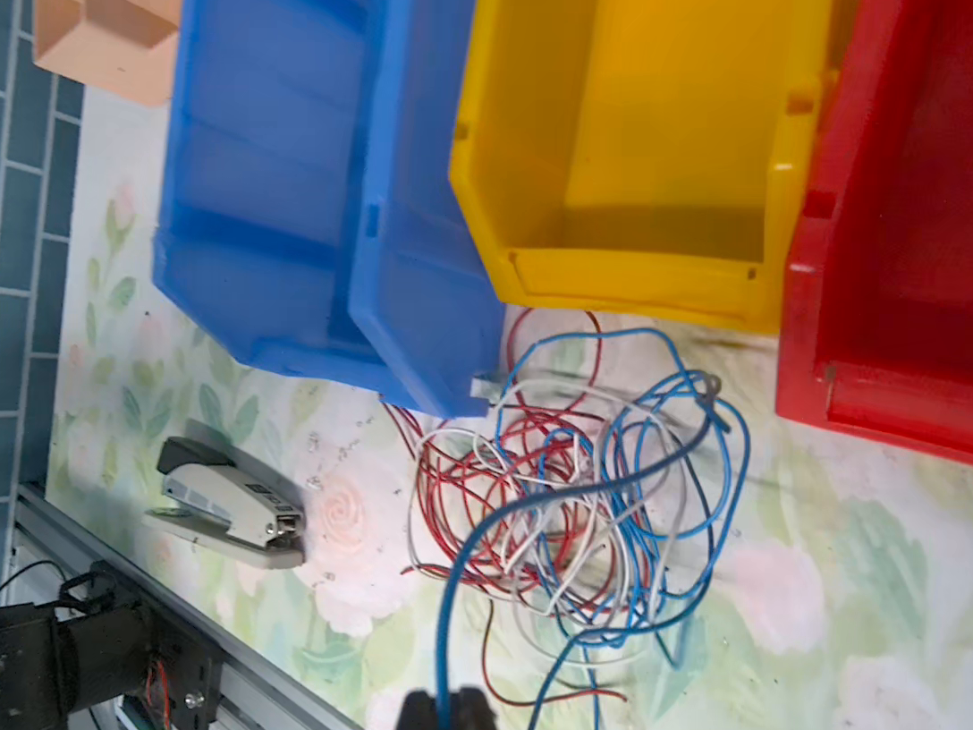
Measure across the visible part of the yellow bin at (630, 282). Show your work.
Real span ≈ 12.1 cm
Opposite edges: (474, 22), (836, 78)
Span in the image = √((836 − 474)² + (78 − 22)²) = 366 px
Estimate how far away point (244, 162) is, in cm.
32.1
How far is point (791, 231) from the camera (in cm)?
17.5
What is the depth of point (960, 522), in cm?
19.8
